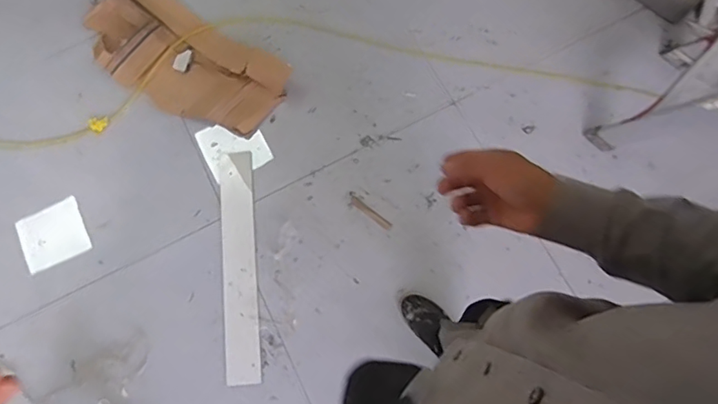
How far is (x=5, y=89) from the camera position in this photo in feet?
5.381

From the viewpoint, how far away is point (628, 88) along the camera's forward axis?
1.595 meters

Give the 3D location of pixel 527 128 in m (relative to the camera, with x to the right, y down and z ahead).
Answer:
(0.507, -0.223, 1.584)

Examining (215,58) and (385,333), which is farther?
(215,58)

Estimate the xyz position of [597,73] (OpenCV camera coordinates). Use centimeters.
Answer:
(72.5, -39.3, 159.9)

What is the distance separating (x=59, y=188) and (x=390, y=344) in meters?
1.137

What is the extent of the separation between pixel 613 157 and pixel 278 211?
3.297 feet

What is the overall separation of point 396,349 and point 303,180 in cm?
55.6

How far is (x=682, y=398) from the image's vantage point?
230 millimetres

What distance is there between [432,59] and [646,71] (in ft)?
2.102

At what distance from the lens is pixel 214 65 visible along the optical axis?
1.631m

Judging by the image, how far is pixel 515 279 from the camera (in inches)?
57.42

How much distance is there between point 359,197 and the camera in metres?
1.556

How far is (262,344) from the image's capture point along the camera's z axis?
1.450 meters

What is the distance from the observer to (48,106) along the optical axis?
5.358 ft

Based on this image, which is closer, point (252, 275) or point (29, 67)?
point (252, 275)

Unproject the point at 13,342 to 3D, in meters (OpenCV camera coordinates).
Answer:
(-0.942, 0.382, 1.381)

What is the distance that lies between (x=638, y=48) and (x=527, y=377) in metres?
1.619

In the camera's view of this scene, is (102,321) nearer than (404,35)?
Yes

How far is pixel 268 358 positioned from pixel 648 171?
1240 mm

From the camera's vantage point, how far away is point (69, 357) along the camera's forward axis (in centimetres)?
140.7
